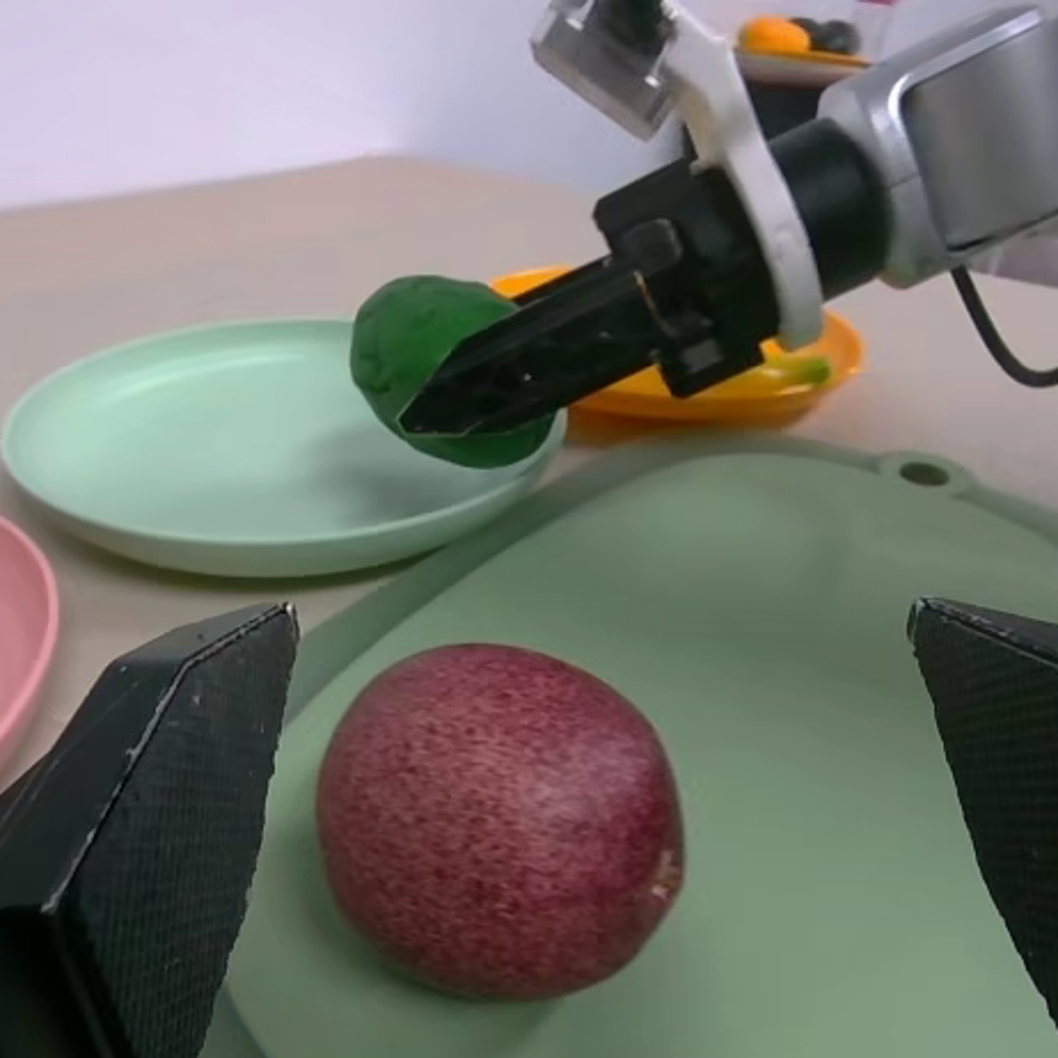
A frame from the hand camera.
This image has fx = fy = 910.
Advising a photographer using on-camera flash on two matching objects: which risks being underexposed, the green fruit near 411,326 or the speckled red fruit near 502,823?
The green fruit.
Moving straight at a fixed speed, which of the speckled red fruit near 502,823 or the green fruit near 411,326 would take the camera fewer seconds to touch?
The speckled red fruit.
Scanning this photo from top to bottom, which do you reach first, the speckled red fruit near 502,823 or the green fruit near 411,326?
The green fruit.
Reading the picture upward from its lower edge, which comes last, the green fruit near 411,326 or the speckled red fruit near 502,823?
The green fruit.
